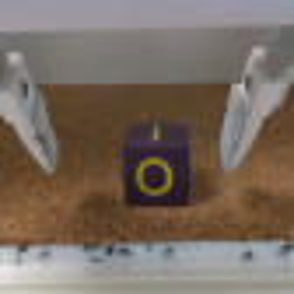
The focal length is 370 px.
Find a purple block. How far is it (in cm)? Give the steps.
Pixel: (155, 173)
Edges: (155, 124), (155, 204)
Size in the image = 204 - 124 = 80 px
Actual size ≈ 4.2 cm
Distance from the camera = focal length · actual size / size in the image = 370 · 4.2 / 80 = 19.4 cm
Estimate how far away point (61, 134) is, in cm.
29.0
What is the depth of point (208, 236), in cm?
17.8
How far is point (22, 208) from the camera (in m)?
0.20
